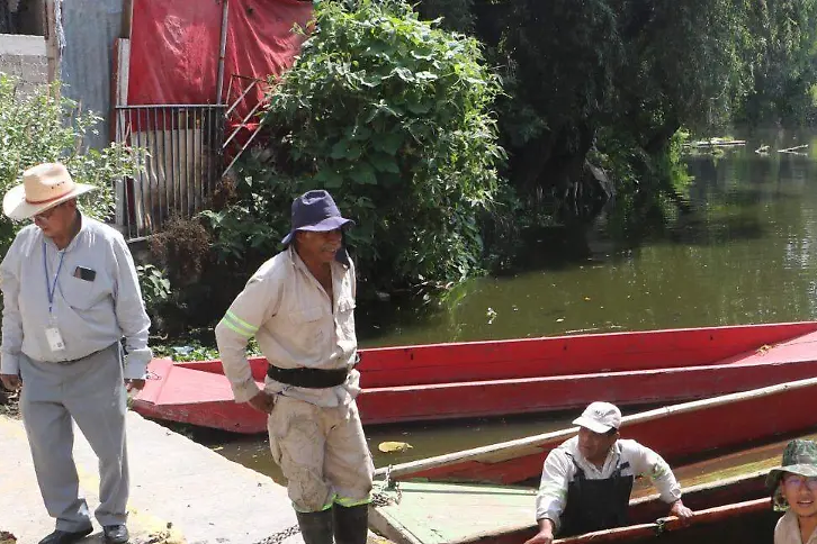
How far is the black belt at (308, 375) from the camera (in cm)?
452.0
